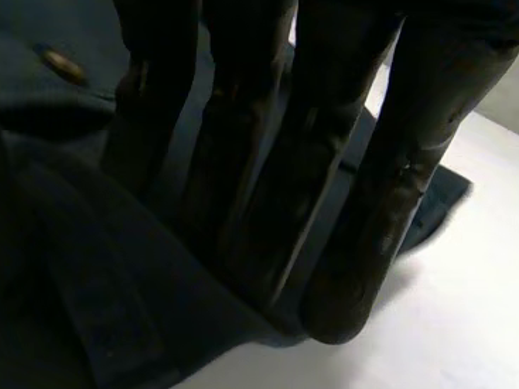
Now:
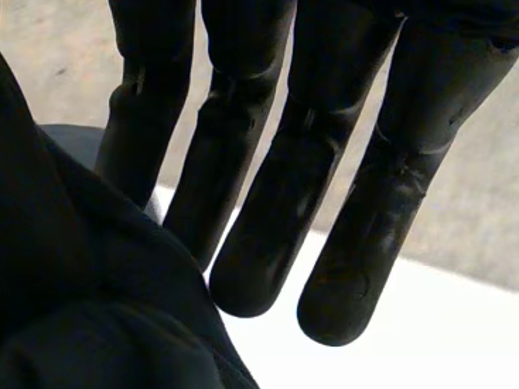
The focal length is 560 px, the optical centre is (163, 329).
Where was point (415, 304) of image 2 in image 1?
[464, 139]
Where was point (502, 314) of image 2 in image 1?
out of view
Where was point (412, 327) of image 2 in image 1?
[455, 152]
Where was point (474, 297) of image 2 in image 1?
out of view
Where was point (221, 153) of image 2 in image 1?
moved
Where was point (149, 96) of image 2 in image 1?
moved
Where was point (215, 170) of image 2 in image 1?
moved
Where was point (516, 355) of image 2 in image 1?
out of view
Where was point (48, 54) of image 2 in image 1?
out of view
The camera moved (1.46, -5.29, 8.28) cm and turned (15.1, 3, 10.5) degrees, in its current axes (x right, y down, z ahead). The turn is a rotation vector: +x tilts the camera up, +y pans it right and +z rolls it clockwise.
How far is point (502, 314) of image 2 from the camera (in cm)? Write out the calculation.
Same point in image 1: out of view, so can't triangulate
Depth by eye ≈ 43.5 cm
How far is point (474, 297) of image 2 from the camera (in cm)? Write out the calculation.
Same point in image 1: out of view, so can't triangulate
Depth by eye ≈ 46.6 cm
